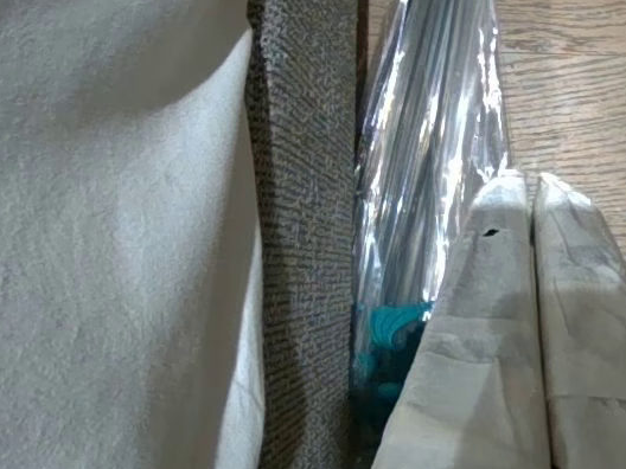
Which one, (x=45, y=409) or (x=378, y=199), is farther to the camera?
(x=378, y=199)

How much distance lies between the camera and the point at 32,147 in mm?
174

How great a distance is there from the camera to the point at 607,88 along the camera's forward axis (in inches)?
22.24

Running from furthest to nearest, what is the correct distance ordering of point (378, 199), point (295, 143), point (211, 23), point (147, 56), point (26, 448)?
point (378, 199), point (295, 143), point (211, 23), point (147, 56), point (26, 448)

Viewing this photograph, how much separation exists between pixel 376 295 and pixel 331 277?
0.383ft

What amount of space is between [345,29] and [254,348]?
23.7 centimetres

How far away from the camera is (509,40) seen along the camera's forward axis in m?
0.58

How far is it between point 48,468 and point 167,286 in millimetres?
60

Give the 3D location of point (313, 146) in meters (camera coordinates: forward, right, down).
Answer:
(0.366, 0.002, -0.041)

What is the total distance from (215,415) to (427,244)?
0.30 m

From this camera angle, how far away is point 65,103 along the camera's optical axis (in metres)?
0.18

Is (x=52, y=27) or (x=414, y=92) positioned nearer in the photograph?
(x=52, y=27)

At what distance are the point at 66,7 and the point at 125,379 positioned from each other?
85 millimetres

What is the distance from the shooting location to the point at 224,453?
0.869ft

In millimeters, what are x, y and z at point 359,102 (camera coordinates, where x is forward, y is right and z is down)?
(600, 38, -102)

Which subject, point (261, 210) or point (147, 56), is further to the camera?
point (261, 210)

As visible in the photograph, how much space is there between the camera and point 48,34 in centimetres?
17.7

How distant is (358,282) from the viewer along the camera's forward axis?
0.54 m

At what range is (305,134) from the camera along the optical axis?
1.146 feet

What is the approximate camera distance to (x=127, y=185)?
0.20 metres

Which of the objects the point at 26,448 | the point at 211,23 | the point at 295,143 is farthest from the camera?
the point at 295,143

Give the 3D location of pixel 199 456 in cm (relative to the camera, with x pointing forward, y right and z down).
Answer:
(24.1, -3.3, 6.7)
